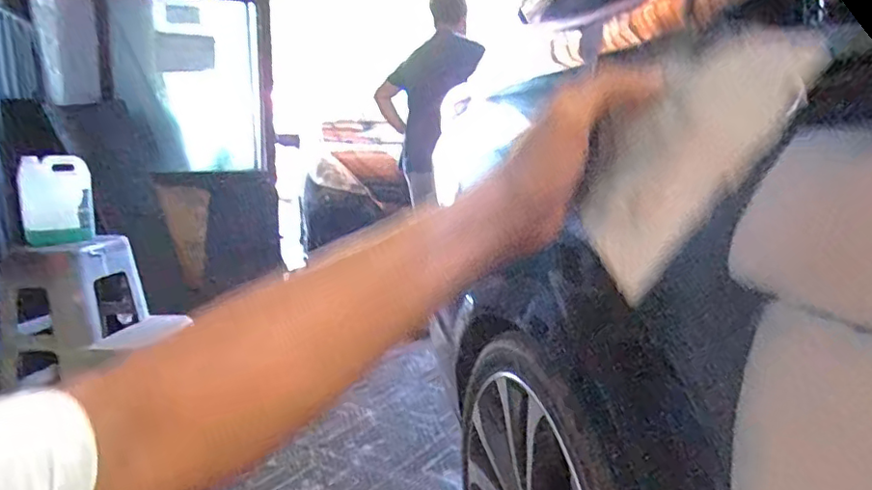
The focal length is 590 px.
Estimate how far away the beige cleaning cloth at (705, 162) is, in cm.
32.1
